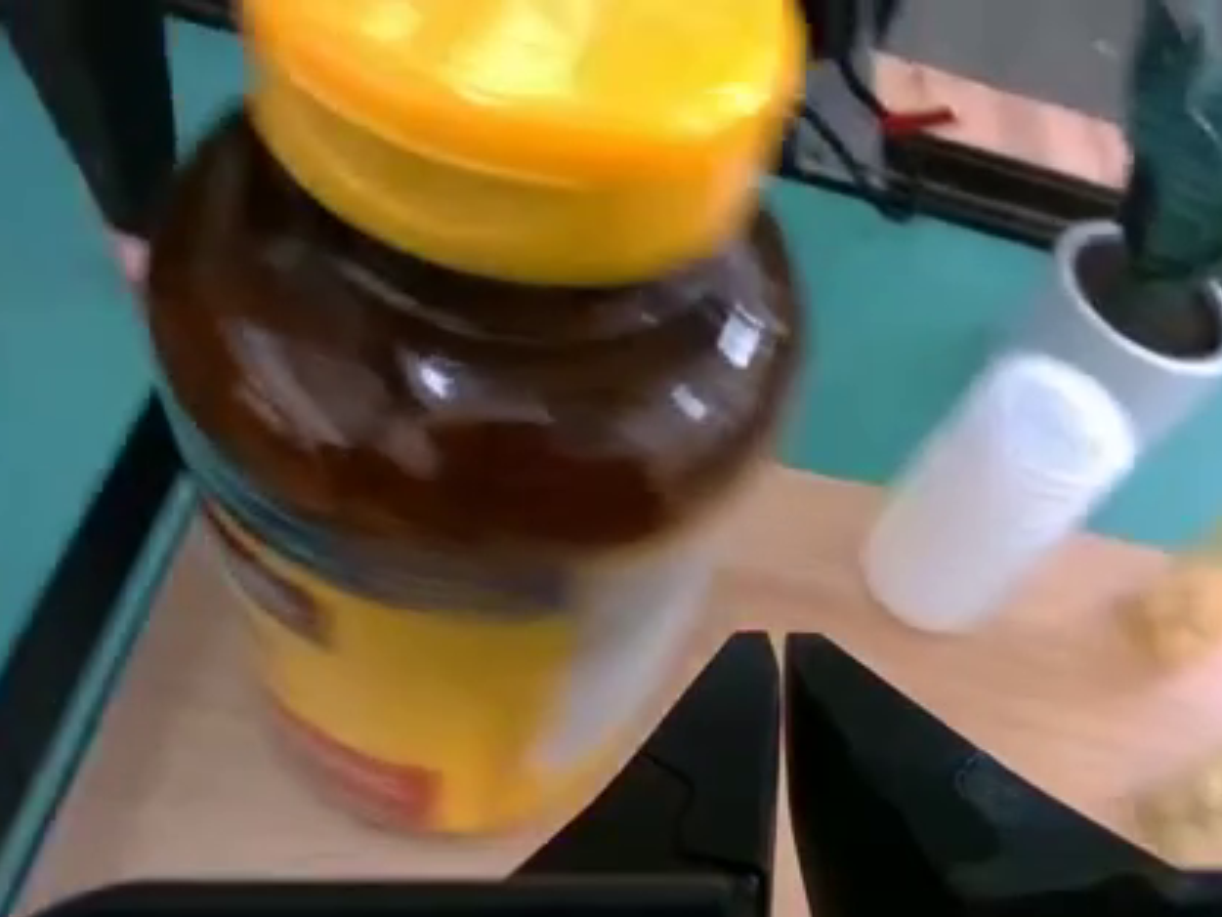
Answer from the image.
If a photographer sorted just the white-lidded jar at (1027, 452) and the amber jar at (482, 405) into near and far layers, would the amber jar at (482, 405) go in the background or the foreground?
the foreground
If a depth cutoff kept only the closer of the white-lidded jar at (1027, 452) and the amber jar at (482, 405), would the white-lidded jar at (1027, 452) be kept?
no
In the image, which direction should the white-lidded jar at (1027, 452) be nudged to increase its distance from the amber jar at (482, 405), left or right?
right
